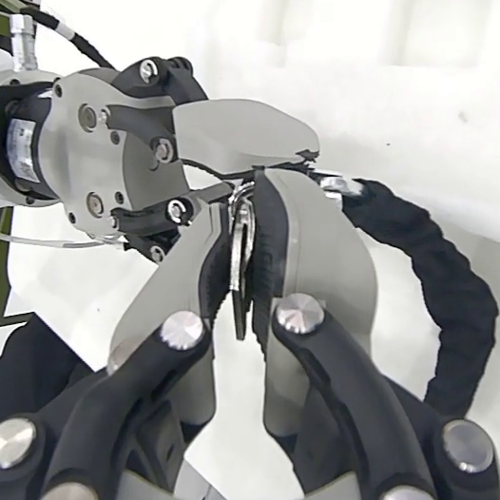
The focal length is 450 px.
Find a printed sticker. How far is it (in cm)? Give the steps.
Location: (20, 139)
Edges: (19, 118), (24, 180)
Size in the image = sqrt((24 - 19)**2 + (180 - 118)**2) = 62 px
Actual size ~ 2.9 cm
Depth = focal length * actual size / size in the image = 450 * 2.9 / 62 = 21.0 cm
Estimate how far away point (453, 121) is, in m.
0.217
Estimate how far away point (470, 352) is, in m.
0.229
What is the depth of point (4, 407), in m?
0.685
